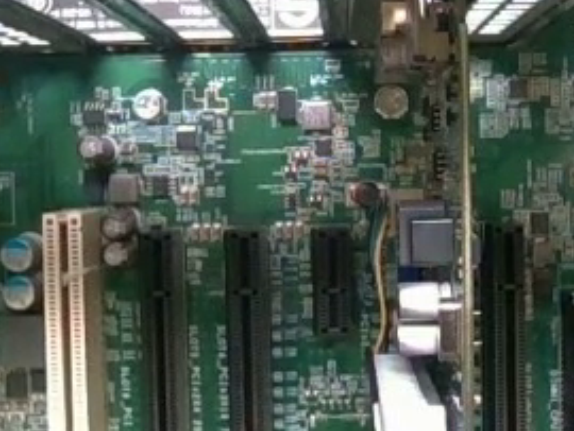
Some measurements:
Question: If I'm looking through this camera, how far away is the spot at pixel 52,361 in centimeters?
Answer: 19.9cm

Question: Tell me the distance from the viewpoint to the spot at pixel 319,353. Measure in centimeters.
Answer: 20.6cm

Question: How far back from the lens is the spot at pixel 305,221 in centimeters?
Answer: 20.5cm

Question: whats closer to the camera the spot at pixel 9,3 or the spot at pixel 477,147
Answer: The spot at pixel 9,3

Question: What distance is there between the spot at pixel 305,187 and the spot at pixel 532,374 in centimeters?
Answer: 7.2cm

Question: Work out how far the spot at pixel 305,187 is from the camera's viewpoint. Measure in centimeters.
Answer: 20.4cm

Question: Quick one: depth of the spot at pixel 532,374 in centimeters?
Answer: 20.3cm

